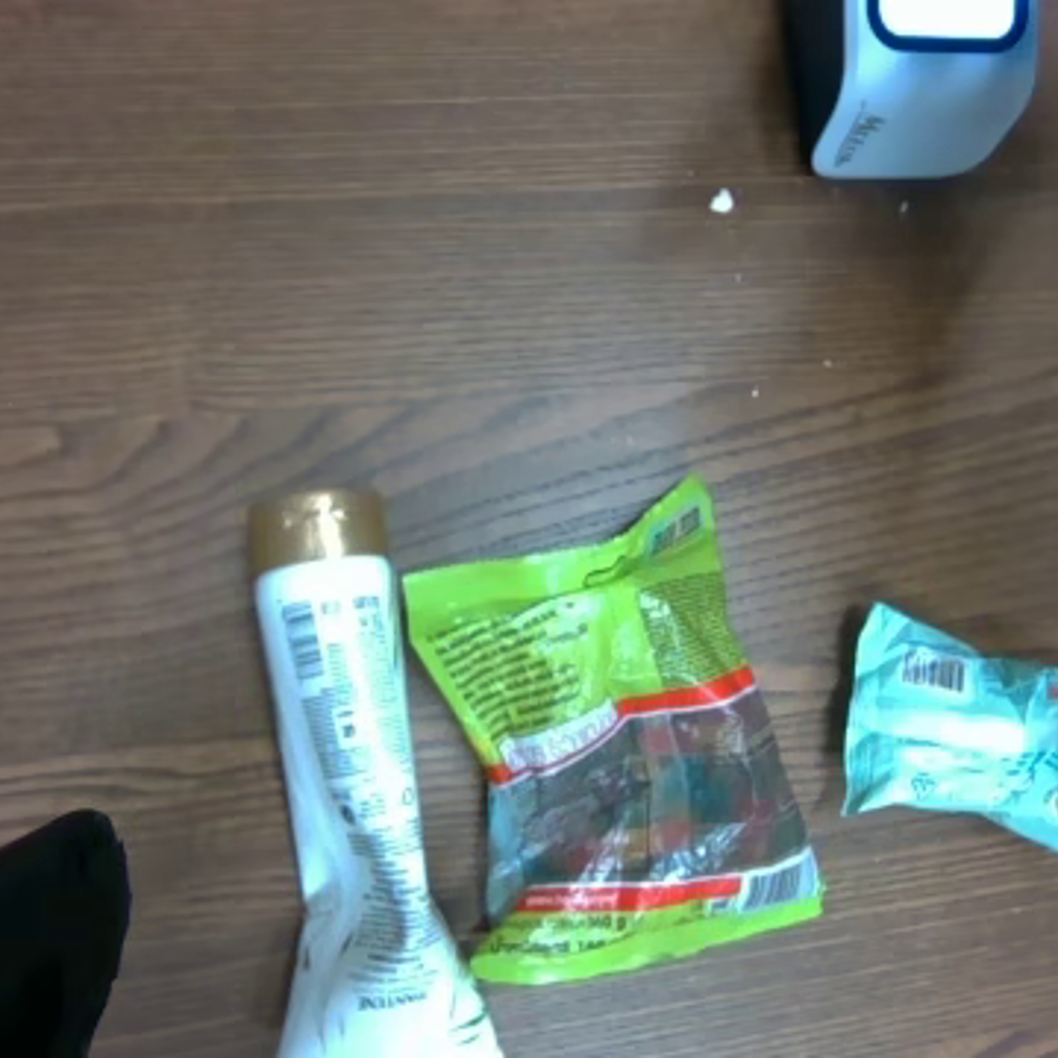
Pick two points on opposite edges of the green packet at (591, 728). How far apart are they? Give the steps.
True size ≈ 15.3 cm
Edges: (541, 556), (658, 959)
Size in the image = √((658 − 541)² + (959 − 556)²) = 420 px
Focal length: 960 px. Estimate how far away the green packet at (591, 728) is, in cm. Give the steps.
Distance = focal length × true size ÷ size in the image = 960 × 15.3 ÷ 420 = 35.0 cm
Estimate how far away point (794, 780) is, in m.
0.390
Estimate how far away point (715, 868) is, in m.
0.346
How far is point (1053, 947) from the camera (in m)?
0.398
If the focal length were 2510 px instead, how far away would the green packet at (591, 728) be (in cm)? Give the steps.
Distance = focal length × true size ÷ size in the image = 2510 × 15.3 ÷ 420 = 91.4 cm
